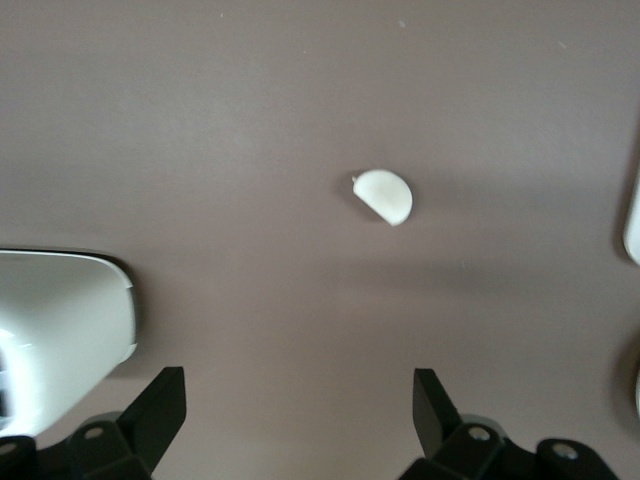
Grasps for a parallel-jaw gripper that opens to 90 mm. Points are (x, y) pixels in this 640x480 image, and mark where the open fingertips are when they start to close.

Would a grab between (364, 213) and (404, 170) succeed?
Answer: Yes

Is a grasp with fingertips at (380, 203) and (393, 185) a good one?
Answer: No

